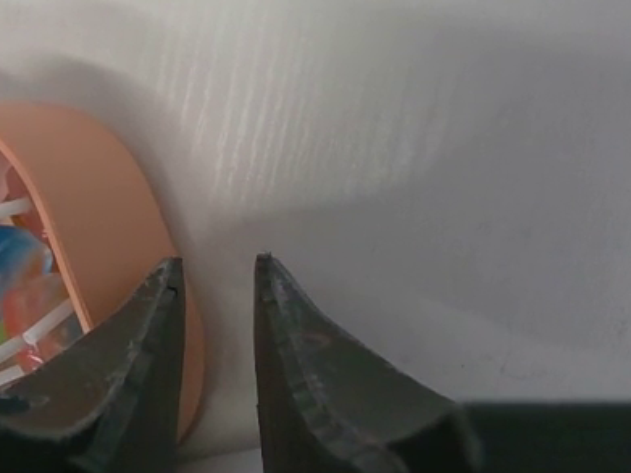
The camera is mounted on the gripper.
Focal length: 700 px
Relative to the camera, the spot at pixel column 244, row 197 sits at a depth of 0.163 m.
Relative to the camera, the spot at pixel column 309, row 464 sits at a depth of 0.063 m.
Relative to the camera, the spot at pixel column 102, row 142 sits at a depth of 0.164 m.
Relative to the camera, the spot at pixel column 189, row 231 sits at a depth of 0.170 m.
Relative to the camera, the spot at pixel column 370, row 265 sits at a depth of 0.154 m.
Relative to the camera, the spot at pixel column 349, row 75 sits at a depth of 0.147 m.
